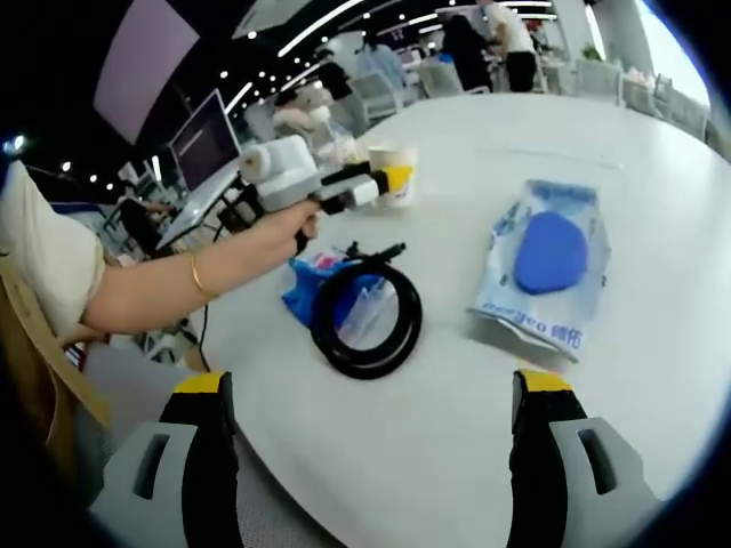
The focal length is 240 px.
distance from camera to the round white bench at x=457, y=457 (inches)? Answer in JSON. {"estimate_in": 4.8}
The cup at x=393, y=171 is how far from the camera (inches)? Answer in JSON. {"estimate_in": 11.1}
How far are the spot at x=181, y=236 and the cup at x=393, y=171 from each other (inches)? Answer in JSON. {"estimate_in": 20.2}
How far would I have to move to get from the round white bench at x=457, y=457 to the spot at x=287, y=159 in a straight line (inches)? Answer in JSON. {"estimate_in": 11.4}
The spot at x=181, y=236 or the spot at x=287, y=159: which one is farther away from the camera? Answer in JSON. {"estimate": "spot at x=181, y=236"}
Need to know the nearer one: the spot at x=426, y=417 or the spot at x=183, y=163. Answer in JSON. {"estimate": "spot at x=426, y=417"}
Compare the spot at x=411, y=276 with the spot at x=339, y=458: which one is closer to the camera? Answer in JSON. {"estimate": "spot at x=339, y=458"}
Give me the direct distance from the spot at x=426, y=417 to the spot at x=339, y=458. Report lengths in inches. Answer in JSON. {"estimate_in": 3.1}
